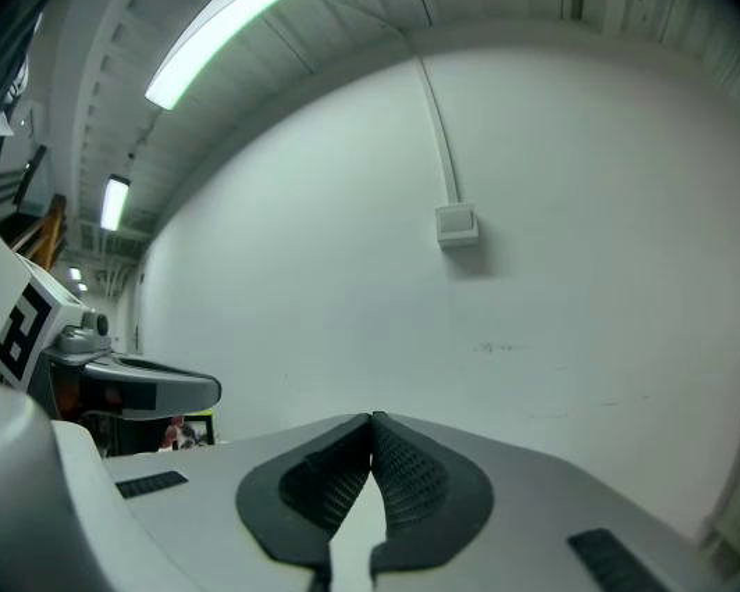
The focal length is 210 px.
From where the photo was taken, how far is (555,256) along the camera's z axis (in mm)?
364

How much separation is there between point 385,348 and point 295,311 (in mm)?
320

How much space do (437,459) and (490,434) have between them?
17.99 inches

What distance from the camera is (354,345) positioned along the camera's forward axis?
0.540 metres

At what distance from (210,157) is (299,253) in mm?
1662

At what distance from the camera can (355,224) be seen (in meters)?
0.591

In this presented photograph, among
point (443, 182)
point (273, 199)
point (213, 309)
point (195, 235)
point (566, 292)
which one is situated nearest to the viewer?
point (566, 292)

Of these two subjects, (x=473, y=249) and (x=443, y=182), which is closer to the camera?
(x=473, y=249)

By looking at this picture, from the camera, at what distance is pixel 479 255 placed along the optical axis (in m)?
0.438

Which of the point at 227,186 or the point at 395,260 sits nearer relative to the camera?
the point at 395,260

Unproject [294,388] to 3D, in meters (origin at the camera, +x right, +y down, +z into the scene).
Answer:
(-0.242, 0.291, 0.609)

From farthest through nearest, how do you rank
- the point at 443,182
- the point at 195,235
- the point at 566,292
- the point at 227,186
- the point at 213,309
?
1. the point at 195,235
2. the point at 227,186
3. the point at 213,309
4. the point at 443,182
5. the point at 566,292

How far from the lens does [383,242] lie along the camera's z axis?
54.5cm

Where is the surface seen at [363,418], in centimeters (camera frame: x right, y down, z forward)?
(-0.3, 6.3, 9.8)

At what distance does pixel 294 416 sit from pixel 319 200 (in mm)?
713

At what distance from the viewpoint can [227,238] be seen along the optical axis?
0.923 meters

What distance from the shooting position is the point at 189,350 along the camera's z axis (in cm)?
100.4

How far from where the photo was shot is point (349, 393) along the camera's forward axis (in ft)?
1.722

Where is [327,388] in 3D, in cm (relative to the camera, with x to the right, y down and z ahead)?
(-12.1, 26.1, 55.7)

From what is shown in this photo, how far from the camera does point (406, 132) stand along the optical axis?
22.25 inches

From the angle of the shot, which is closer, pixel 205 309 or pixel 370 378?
pixel 370 378

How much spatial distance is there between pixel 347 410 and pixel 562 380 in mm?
523

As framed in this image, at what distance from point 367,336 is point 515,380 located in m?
0.355
